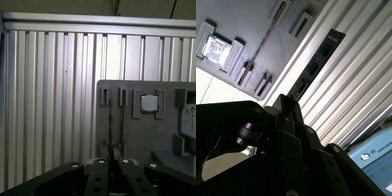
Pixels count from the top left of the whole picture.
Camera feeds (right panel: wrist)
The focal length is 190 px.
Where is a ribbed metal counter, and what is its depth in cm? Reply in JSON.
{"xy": [373, 71], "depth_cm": 31.9}
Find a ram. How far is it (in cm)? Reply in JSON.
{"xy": [319, 60], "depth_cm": 14.2}
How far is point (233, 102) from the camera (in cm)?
10.5
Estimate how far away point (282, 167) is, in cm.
7.3
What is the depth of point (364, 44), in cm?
29.7
